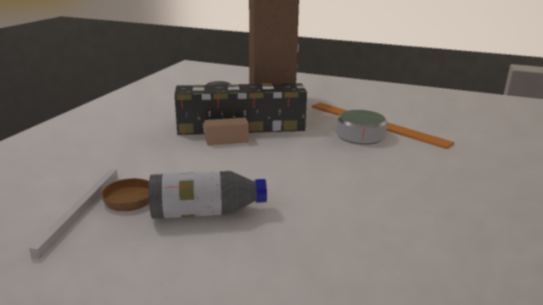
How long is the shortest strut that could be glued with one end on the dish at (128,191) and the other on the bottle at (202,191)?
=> 0.006 metres
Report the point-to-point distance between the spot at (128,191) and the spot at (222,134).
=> 0.202 metres
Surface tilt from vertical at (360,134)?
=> 0°
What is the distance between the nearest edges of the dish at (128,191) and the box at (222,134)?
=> 0.161 metres
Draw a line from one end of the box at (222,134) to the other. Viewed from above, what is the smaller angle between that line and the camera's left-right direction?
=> 13°
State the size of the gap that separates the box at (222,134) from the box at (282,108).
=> 0.014 metres
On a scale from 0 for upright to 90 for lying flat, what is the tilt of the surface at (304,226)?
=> 90°
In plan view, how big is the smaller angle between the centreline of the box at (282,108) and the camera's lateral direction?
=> 7°
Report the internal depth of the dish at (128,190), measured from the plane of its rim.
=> 0.011 metres
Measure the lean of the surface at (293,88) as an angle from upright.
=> 88°
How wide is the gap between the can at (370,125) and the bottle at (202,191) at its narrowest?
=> 0.245 metres
